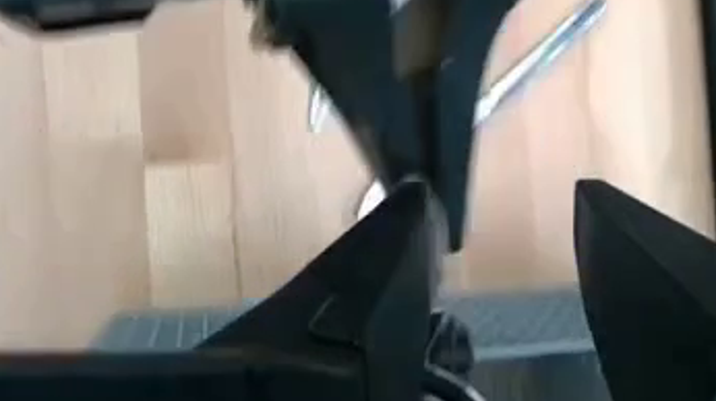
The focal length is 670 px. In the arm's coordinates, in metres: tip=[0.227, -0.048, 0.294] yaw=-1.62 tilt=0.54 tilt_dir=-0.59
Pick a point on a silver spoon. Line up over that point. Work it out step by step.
Silver spoon: pixel (545, 54)
Spot straight below the gripper: (306, 181)
Error right in the image ≈ 0.155 m
Error up in the image ≈ 0.083 m
Image right, in the arm's axes = (cos(yaw), sin(yaw)) = (cos(-1.62), sin(-1.62)) = (-0.049, -0.999)
Image up, in the arm's axes = (-sin(yaw), cos(yaw)) = (0.999, -0.049)
Move = error right × image right + error up × image up = 0.155 × (-0.049, -0.999) + 0.083 × (0.999, -0.049) = (0.075, -0.159) m
Target = tip + move = (0.227, -0.048) + (0.075, -0.159) = (0.302, -0.207) m
Distance to move = √(0.075² + (-0.159)²) = 0.176 m
Lined up already (within 0.02 m)? 0.176 ≥ 0.02, so no
